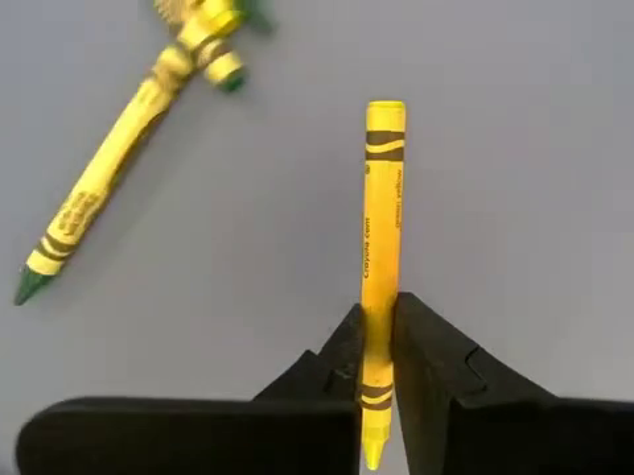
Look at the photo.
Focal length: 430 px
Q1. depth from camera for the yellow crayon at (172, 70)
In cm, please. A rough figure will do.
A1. 12 cm.

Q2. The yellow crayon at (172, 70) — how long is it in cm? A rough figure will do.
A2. 9 cm.

